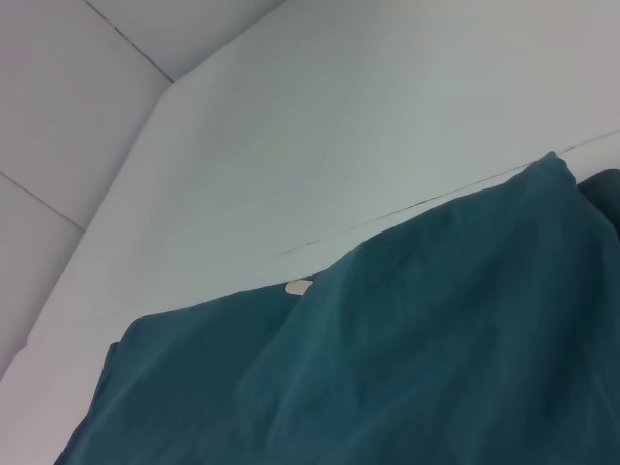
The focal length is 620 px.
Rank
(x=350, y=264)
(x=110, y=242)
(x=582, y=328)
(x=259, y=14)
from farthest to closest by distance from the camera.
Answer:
1. (x=259, y=14)
2. (x=110, y=242)
3. (x=350, y=264)
4. (x=582, y=328)

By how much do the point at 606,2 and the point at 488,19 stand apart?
11.6 cm

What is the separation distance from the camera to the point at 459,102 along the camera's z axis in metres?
0.510

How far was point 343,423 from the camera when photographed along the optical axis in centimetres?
38.1

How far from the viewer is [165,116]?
1136 millimetres

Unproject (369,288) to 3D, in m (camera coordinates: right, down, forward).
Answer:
(0.043, 0.040, 0.443)

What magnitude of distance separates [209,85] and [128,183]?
215 millimetres

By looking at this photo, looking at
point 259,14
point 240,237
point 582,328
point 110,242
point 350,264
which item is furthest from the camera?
point 259,14

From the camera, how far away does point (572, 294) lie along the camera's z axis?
327 millimetres

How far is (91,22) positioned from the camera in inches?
45.80

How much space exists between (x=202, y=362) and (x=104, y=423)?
127 mm

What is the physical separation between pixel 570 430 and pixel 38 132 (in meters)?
0.984

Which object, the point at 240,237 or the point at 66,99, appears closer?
the point at 240,237

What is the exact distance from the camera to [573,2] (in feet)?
1.592

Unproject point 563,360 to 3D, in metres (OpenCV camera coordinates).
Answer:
(0.125, 0.063, 0.308)

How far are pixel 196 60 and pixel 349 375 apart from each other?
93.0 cm

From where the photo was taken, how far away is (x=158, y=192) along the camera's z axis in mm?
909

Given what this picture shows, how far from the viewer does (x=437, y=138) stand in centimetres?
50.1

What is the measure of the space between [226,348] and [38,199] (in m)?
0.639

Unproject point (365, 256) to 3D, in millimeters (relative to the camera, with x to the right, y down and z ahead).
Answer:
(42, 18, 469)

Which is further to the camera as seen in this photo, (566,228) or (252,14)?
(252,14)

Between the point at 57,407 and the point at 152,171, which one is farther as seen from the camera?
the point at 152,171

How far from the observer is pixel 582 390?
29.3 cm
